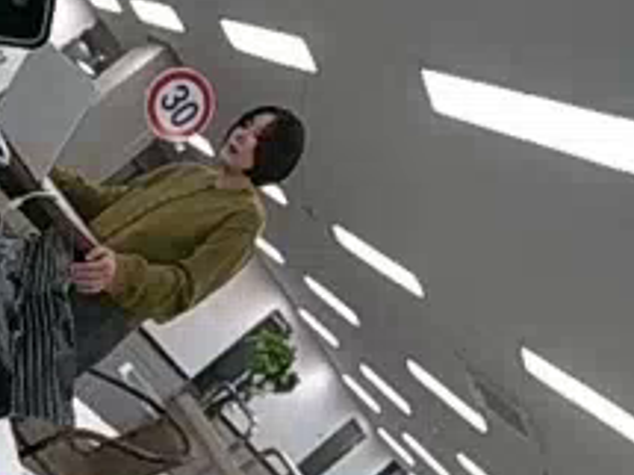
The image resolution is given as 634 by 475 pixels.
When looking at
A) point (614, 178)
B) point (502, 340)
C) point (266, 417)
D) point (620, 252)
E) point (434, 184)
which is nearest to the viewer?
point (614, 178)

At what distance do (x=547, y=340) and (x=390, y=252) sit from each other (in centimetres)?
165.1

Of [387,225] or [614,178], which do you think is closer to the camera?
[614,178]

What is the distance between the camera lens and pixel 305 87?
4817 millimetres

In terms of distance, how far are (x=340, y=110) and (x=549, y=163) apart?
1774mm

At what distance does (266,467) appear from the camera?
23.746ft

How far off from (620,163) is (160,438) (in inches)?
80.94

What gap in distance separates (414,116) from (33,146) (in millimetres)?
2885

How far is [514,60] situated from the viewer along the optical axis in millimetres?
2937

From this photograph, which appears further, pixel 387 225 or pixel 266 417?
pixel 266 417

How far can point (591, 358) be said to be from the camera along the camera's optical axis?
4207mm

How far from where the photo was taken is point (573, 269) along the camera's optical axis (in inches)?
144.65

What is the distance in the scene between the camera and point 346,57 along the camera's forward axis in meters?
4.051

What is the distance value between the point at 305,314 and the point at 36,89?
644.3 cm

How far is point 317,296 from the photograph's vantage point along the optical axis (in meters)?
7.802

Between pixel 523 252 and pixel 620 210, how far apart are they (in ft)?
3.182

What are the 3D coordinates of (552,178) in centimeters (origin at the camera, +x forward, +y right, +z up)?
(328.6, 111.1, 28.0)

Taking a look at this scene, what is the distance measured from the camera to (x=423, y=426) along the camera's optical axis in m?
7.723

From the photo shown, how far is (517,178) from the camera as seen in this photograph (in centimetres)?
352.7

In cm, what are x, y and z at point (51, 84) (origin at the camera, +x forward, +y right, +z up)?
(134.5, -58.2, 33.9)

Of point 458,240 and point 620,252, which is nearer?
point 620,252

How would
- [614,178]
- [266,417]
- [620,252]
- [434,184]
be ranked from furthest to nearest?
1. [266,417]
2. [434,184]
3. [620,252]
4. [614,178]

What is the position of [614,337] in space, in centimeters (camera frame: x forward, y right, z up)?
(379.4, 161.6, -55.7)
